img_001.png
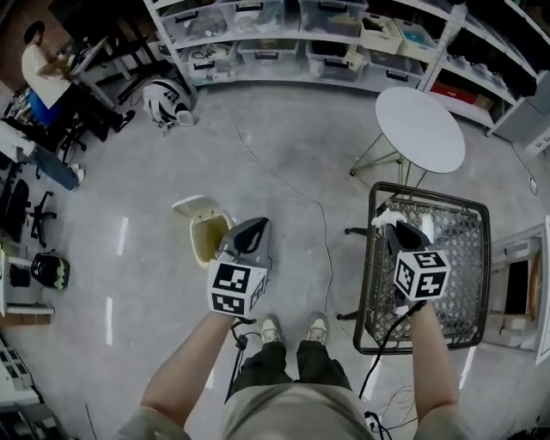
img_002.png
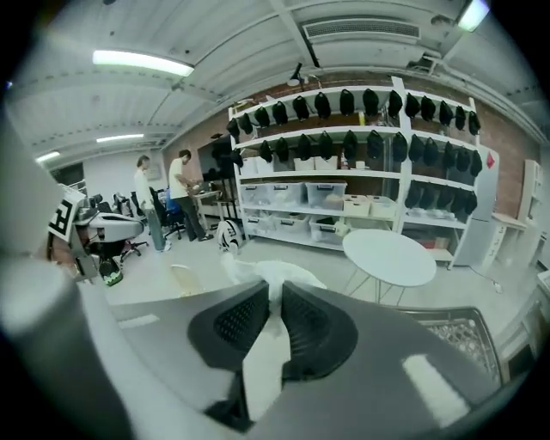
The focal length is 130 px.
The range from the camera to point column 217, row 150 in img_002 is 2.01 metres.
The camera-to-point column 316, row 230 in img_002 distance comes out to 1.43 metres.
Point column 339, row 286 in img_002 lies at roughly 1.11 metres from the camera.
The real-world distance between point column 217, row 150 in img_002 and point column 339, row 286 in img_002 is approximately 2.62 metres.
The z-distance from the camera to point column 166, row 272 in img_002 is 1.37 metres.
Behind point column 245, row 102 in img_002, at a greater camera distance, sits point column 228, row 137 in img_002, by 0.48 metres.
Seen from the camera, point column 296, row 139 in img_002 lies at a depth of 1.34 metres.
